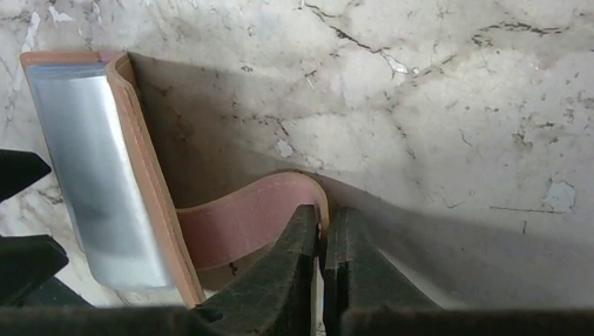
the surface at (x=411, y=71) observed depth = 4.8 inches
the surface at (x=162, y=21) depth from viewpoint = 7.1 inches
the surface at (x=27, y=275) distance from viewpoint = 7.6 inches
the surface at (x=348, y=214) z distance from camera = 5.3 inches
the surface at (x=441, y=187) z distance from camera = 5.0 inches
